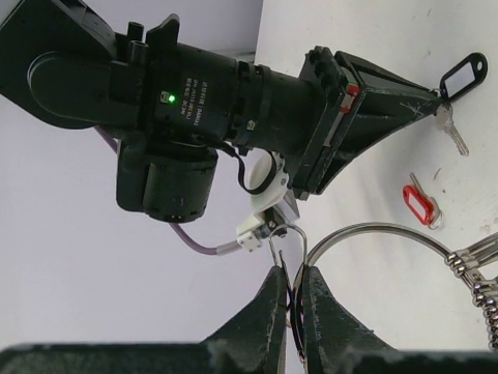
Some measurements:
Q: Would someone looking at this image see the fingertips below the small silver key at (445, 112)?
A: Yes.
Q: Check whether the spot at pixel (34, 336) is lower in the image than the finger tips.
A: Yes.
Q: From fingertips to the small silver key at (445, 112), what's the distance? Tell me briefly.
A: The small silver key at (445, 112) is 23 centimeters away.
